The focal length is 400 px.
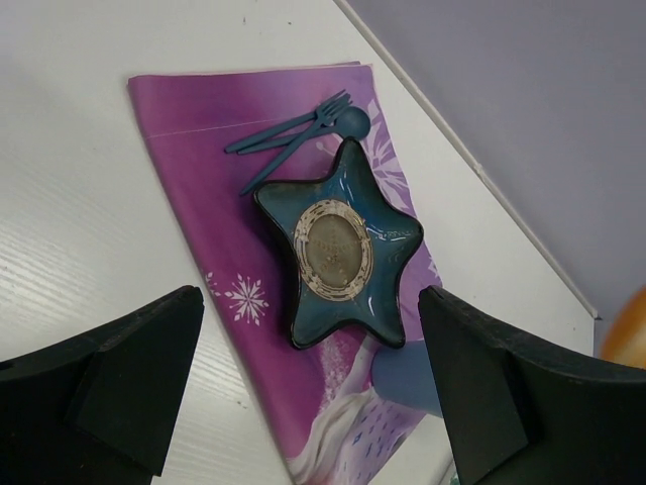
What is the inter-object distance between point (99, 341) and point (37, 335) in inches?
8.13

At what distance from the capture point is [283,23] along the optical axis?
1.382ft

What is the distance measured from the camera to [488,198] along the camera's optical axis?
650 mm

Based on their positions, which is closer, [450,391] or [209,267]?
[450,391]

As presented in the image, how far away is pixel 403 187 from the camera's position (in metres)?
0.49

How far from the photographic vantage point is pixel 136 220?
29.4 centimetres

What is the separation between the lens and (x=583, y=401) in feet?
0.20

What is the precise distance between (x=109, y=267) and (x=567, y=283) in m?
0.85

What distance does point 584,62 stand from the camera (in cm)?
47.6

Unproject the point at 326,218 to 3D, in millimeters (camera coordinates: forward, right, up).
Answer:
(404, 1, 30)

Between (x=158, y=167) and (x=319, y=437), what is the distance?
10.72 inches

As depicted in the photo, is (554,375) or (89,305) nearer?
(554,375)

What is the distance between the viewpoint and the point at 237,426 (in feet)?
1.04

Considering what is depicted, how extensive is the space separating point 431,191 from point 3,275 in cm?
46.9

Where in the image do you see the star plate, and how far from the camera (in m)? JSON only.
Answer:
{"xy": [343, 248], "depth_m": 0.414}

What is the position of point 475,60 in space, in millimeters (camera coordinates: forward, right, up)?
(521, 200, 250)

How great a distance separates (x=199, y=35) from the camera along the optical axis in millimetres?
353

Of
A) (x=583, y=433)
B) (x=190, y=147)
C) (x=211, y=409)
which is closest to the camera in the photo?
(x=583, y=433)
